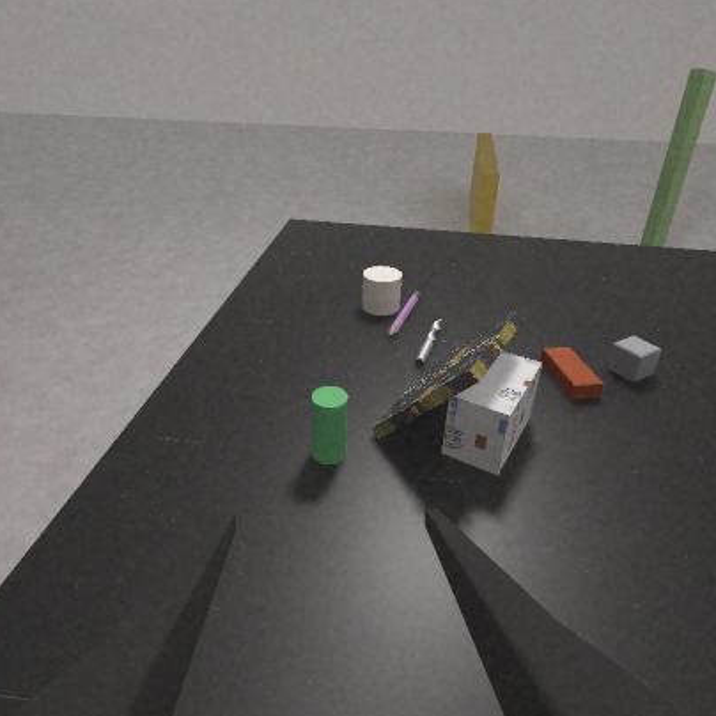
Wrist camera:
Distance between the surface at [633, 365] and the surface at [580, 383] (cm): 5.3
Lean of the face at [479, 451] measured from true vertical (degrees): 0
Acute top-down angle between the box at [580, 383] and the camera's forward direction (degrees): 11
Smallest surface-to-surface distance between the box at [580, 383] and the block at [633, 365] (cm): 2.5
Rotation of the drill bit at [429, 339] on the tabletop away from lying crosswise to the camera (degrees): 71
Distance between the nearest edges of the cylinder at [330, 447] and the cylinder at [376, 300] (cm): 18.3
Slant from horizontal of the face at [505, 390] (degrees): 0
